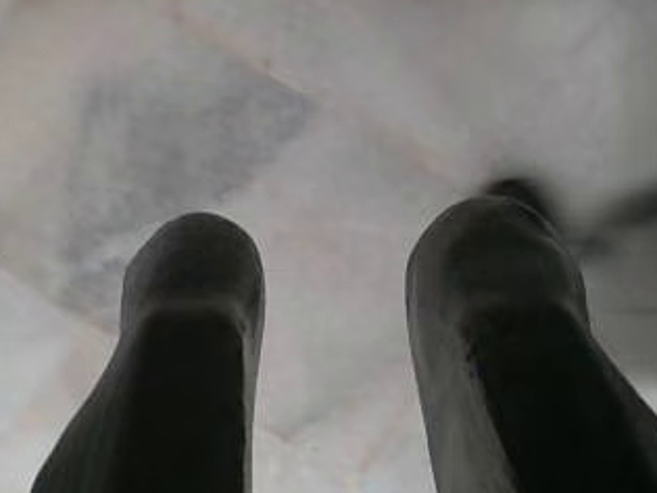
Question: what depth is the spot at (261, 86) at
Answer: 623 millimetres.

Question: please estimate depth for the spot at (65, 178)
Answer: 646 millimetres.

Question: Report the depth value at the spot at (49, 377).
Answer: 672 millimetres.

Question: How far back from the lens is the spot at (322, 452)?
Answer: 664 millimetres.

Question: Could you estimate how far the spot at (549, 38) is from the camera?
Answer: 609 millimetres.

